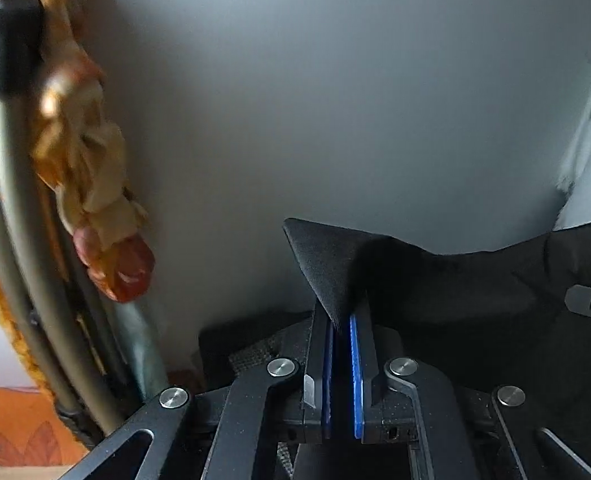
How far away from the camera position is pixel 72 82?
96 mm

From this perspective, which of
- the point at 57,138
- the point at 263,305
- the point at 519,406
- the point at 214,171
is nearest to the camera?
the point at 519,406

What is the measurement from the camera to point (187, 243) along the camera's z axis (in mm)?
214

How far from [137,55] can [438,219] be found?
265 mm

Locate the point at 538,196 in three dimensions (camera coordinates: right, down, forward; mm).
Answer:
(292, -48, 343)

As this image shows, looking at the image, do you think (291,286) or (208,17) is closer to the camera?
(208,17)

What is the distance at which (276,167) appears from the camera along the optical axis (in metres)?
0.21

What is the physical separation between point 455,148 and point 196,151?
0.20m

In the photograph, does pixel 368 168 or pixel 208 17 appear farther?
pixel 368 168

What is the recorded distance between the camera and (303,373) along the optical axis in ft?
0.27

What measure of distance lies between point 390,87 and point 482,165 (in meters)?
0.14

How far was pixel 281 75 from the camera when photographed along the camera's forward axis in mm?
173

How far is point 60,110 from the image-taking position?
0.10 m

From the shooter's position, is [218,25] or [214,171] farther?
[214,171]

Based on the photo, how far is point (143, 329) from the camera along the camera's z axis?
181mm

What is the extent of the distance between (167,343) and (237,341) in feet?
0.19

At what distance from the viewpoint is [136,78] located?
5.75 inches

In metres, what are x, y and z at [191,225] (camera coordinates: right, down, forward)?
(-0.065, -0.008, 0.208)

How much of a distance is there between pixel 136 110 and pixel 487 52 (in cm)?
24.5

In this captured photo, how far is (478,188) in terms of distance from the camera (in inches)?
11.41

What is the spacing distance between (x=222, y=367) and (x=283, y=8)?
23.4 cm

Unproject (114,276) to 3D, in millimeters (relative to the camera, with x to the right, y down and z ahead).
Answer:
(-86, 19, 148)

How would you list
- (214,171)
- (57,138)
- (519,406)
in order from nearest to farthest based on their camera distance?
(519,406) < (57,138) < (214,171)
